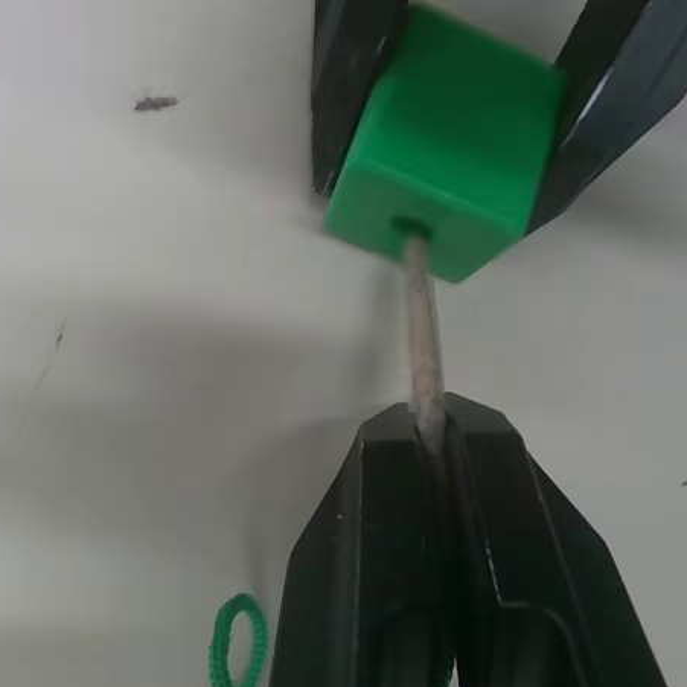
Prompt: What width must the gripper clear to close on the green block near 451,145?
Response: Probably around 0.03 meters.

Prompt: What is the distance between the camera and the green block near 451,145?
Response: 0.09 meters, roughly.

